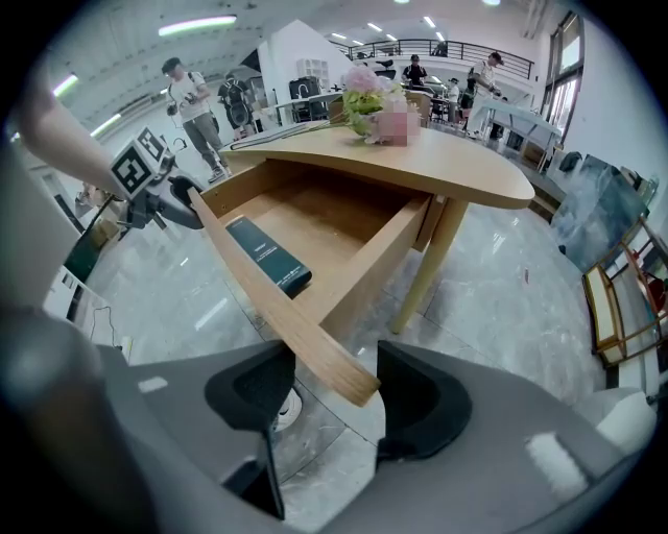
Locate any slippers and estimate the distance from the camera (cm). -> I can't tell, because I don't see any slippers.
